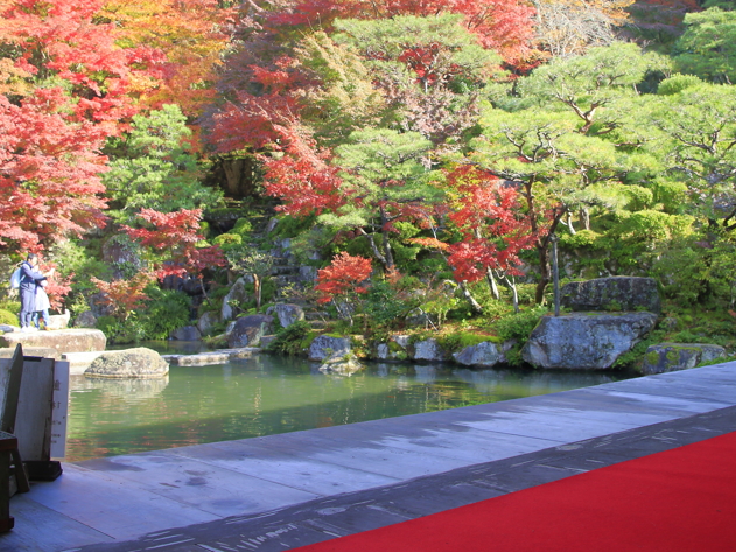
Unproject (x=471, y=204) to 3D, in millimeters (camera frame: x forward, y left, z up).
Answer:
(10705, -1374, 945)

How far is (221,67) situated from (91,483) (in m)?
13.1

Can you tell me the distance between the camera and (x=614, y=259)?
38.1 feet

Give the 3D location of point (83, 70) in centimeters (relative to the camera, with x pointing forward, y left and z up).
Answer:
(1469, 521, 376)

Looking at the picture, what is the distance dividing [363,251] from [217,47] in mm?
5685

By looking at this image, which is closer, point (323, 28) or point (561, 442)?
point (561, 442)

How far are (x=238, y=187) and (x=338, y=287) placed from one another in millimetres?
6417

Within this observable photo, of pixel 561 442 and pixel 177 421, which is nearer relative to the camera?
pixel 561 442

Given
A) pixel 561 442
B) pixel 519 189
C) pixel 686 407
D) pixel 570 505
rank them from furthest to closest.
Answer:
pixel 519 189 > pixel 686 407 > pixel 561 442 > pixel 570 505

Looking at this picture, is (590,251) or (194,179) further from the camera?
(194,179)

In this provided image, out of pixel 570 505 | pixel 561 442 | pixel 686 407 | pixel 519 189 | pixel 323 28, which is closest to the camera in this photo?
pixel 570 505

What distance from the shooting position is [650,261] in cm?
1122

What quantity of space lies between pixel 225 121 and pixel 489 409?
10883mm

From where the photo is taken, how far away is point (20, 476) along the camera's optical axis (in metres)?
2.81

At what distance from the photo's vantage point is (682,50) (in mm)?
16081

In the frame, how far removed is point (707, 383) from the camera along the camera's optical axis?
5.17 m

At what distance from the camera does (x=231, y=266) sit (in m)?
14.3

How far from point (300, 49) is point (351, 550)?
39.1 ft

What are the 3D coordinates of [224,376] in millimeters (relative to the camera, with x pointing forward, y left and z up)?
(10057, 1771, -1233)

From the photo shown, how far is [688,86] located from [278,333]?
688cm

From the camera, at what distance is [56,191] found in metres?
13.1

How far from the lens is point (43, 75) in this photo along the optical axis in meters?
14.9

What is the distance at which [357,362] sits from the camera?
10.9m
